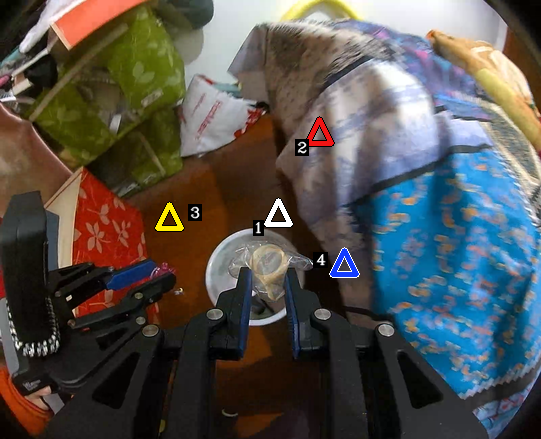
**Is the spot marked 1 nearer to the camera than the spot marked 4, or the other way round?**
The spot marked 4

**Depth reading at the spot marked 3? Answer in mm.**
682 mm

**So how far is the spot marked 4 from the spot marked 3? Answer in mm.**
633 mm

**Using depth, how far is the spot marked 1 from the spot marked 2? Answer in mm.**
449 mm

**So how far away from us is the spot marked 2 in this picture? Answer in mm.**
189 mm

